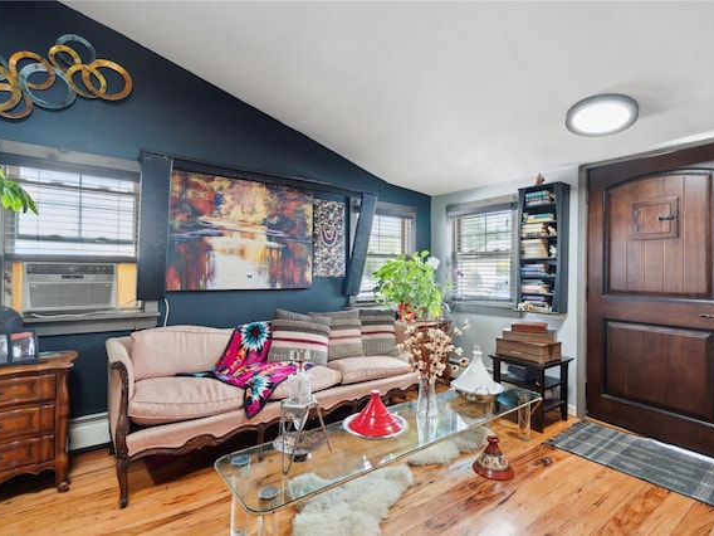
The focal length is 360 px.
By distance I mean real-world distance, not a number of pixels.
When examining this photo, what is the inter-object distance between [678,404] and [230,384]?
10.1ft

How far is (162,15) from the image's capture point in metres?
2.32

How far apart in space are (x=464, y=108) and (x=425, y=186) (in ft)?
4.82

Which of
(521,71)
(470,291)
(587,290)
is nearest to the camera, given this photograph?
(521,71)

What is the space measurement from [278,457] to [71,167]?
7.55 feet

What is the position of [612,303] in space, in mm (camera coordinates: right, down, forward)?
(2035, 285, 2841)

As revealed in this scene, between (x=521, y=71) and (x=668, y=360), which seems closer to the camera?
(x=521, y=71)

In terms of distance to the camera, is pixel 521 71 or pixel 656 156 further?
pixel 656 156

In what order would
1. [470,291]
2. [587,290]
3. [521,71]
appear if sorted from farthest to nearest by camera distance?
[470,291], [587,290], [521,71]

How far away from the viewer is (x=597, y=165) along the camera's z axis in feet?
9.55

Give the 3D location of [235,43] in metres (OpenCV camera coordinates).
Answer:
(-0.79, -1.47, 2.42)

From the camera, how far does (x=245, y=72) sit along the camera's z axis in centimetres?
269

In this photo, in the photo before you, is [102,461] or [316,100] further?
[316,100]

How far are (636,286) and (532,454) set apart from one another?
58.8 inches

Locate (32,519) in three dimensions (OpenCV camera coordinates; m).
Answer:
(-1.56, 1.21, 1.80)

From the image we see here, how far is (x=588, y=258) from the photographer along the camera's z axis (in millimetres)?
2983

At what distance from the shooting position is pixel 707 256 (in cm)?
236

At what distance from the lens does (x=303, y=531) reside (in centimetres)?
166

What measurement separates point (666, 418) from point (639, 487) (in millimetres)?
827

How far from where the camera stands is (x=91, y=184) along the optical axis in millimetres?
2540

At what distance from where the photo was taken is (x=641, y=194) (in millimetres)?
2685

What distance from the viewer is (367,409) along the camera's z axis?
1.95m

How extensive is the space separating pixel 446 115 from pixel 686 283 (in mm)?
2052
